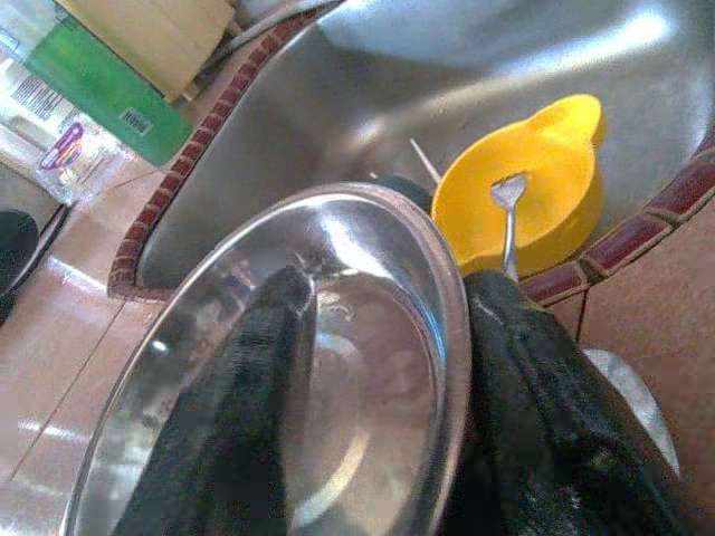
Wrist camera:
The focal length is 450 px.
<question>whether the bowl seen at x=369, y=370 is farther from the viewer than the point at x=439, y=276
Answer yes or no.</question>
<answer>Yes.</answer>
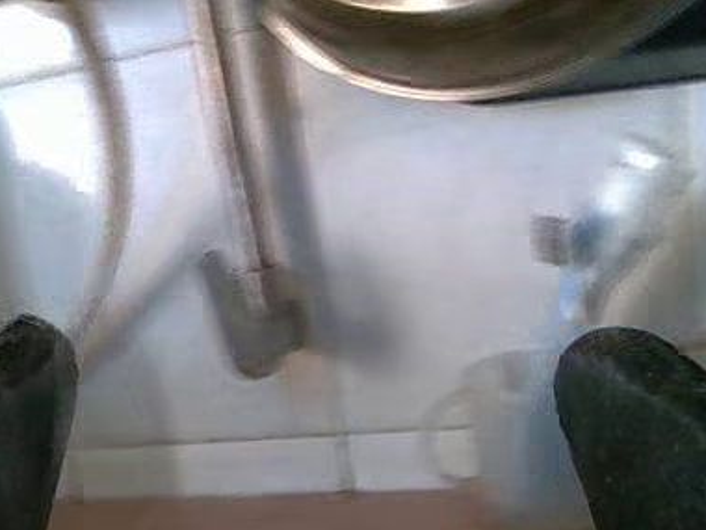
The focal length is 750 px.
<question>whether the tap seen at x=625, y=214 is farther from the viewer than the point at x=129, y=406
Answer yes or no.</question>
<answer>No.</answer>
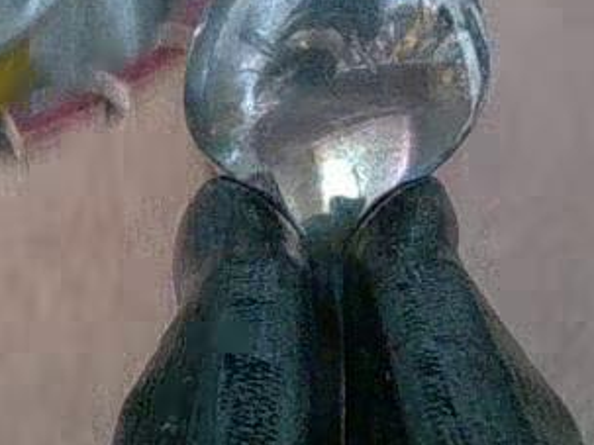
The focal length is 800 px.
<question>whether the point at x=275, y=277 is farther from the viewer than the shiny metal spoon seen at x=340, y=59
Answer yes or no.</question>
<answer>No.</answer>
